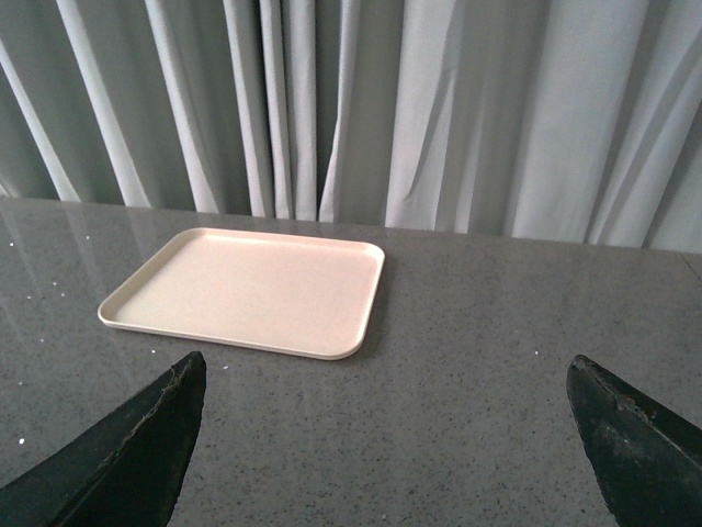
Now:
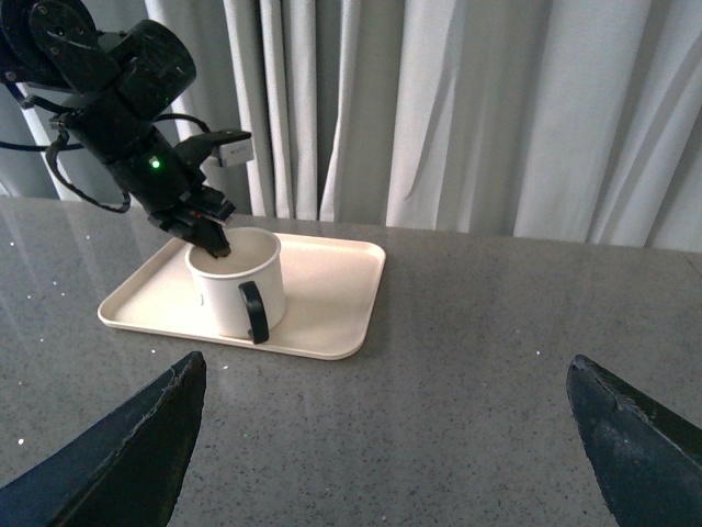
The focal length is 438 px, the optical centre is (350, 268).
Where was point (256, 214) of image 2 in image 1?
[255, 215]
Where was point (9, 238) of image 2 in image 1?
[8, 239]
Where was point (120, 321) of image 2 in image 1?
[120, 321]
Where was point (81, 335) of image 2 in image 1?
[81, 335]
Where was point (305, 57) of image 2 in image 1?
[304, 58]
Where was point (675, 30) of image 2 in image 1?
[672, 32]
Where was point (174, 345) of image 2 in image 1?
[174, 345]
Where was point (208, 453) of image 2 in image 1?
[209, 453]
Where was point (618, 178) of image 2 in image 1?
[616, 179]
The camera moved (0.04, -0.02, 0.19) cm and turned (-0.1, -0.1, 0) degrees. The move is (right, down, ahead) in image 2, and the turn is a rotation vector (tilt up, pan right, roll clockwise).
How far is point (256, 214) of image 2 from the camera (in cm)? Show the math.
In image 1: (255, 215)
Lens distortion: small
Without the rotation = (255, 215) rotated by (0.1, 0.1, 0) degrees = (256, 214)
Shift in x = 256 - 256 = 0 px, too small to triangulate
Depth by eye: about 71.7 cm
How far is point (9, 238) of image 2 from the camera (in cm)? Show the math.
In image 1: (8, 239)
Lens distortion: small
Without the rotation = (8, 239) rotated by (0.1, 0.1, 0) degrees = (9, 238)
Shift in x = 9 - 9 = 0 px, too small to triangulate
Depth by eye: about 65.3 cm
